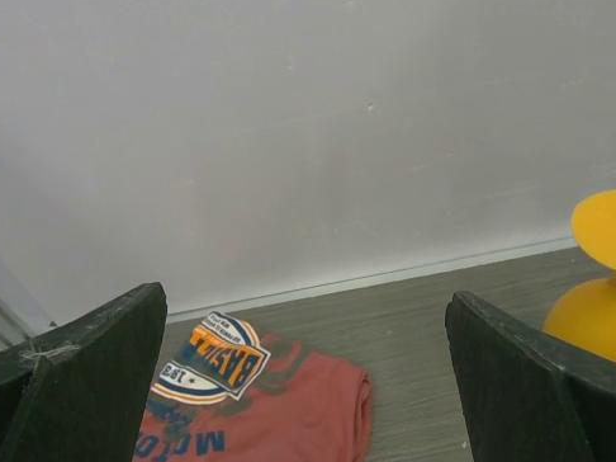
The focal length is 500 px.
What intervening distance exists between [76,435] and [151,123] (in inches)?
16.28

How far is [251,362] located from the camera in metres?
0.551

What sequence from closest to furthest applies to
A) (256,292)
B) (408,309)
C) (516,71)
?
1. (516,71)
2. (408,309)
3. (256,292)

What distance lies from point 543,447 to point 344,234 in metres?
0.506

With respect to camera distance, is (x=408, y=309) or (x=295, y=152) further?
(x=408, y=309)

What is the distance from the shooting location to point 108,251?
573 mm

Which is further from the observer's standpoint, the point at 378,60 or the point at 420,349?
the point at 420,349

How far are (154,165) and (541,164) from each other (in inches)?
16.46

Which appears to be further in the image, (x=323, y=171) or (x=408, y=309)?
(x=408, y=309)

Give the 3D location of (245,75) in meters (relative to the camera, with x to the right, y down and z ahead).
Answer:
(-0.056, -0.138, 0.446)

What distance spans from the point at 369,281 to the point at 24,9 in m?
0.451

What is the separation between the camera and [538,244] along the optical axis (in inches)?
24.67

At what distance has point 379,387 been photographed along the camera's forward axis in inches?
20.60

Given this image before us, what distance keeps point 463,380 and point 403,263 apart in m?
0.511

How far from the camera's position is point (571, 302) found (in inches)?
14.31

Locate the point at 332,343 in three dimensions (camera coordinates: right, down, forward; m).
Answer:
(0.028, 0.129, 0.572)

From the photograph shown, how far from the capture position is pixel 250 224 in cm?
56.6

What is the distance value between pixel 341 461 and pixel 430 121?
13.28 inches

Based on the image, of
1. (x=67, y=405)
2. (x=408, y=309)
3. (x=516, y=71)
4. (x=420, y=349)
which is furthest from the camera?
(x=408, y=309)

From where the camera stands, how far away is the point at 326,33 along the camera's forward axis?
428mm

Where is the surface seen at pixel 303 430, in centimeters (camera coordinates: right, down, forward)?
(-0.4, 19.4, 48.0)

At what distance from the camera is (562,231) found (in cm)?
62.9

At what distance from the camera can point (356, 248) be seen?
0.610 metres
